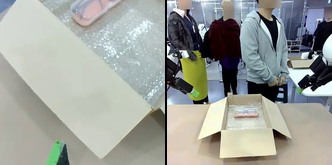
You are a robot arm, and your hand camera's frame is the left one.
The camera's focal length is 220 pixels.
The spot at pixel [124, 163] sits 417 mm from the camera.
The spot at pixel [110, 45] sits 474 mm from the camera.
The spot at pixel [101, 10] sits 480 mm from the camera.
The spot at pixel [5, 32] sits 435 mm from the camera.
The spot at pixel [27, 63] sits 416 mm from the camera.
